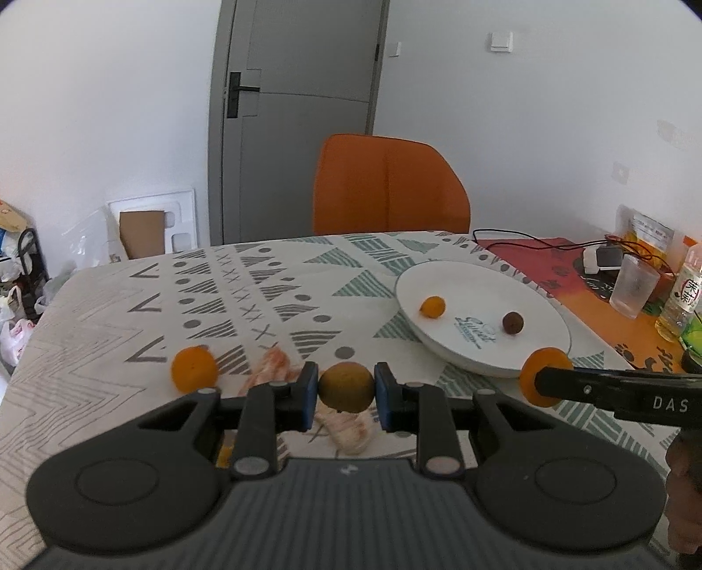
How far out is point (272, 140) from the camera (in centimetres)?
148.7

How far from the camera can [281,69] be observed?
1.303 metres

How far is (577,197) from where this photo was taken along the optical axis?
0.765m

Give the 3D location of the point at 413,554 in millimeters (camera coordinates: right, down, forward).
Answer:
(10, 39, 37)

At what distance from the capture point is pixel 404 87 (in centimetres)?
136.7

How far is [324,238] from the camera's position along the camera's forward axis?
0.528 m

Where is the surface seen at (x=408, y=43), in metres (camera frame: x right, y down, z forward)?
(0.296, -1.245, 1.256)

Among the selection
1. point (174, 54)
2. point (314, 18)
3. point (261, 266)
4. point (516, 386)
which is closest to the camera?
point (516, 386)

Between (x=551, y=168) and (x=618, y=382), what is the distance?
3.158 ft

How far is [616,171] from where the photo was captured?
62.7 centimetres

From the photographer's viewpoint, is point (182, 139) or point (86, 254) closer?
point (86, 254)

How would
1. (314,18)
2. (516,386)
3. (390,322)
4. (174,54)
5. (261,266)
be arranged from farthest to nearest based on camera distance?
1. (314,18)
2. (174,54)
3. (261,266)
4. (390,322)
5. (516,386)

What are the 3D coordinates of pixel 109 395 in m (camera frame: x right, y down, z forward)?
(-0.199, 0.085, 0.207)

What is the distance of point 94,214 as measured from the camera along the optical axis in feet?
3.709

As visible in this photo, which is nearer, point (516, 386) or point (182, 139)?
point (516, 386)

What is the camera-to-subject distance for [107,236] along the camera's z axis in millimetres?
1163

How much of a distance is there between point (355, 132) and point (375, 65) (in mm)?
418

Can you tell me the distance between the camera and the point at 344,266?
44.5cm

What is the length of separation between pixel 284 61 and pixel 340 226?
3.848 ft

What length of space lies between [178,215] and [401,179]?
1.159 metres

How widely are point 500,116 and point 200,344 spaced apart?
1168mm

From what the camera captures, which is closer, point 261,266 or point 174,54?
point 261,266
